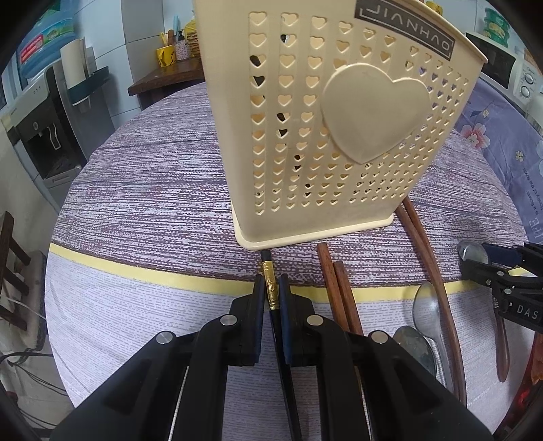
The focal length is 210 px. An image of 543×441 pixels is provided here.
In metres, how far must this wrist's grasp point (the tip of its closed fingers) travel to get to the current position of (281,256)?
0.019

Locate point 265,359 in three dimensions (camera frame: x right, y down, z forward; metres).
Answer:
(-0.004, 0.075, 0.103)

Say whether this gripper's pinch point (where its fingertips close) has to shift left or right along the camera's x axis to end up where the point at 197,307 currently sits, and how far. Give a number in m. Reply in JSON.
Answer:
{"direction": "left", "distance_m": 0.047}

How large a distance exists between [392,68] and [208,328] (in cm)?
12.1

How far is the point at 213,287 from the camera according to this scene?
127 mm

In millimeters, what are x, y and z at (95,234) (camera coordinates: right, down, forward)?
(-166, 7, 144)

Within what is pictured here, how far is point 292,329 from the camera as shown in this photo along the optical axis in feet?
0.249

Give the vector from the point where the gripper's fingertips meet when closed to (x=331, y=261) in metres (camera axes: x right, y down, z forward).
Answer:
(0.040, -0.012, 0.002)

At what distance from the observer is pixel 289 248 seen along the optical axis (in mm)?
144

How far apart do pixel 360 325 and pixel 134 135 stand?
34.7cm

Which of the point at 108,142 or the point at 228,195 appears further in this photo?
the point at 108,142

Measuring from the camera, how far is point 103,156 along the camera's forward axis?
0.212 metres

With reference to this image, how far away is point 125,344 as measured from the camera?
98 mm

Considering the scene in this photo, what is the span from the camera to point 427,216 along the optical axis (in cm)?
16.5

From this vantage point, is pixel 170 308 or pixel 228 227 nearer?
pixel 170 308

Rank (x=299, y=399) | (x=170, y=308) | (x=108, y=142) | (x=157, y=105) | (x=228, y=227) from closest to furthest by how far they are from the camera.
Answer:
(x=299, y=399), (x=170, y=308), (x=228, y=227), (x=108, y=142), (x=157, y=105)

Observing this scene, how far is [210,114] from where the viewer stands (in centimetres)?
25.8

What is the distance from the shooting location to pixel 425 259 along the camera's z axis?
0.132 metres

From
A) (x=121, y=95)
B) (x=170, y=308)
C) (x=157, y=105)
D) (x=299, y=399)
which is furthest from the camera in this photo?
(x=121, y=95)

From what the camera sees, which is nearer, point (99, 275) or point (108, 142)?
point (99, 275)

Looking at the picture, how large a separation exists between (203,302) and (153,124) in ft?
0.917

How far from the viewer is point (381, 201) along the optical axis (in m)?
0.129

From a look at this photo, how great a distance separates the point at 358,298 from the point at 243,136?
0.385 feet

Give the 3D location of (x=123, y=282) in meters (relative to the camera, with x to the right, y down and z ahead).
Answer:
(-0.111, 0.041, 0.123)

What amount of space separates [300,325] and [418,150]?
0.111 metres

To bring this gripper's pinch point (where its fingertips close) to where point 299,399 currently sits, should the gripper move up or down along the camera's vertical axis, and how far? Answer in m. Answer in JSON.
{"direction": "down", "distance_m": 0.063}

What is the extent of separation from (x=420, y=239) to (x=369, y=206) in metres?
0.062
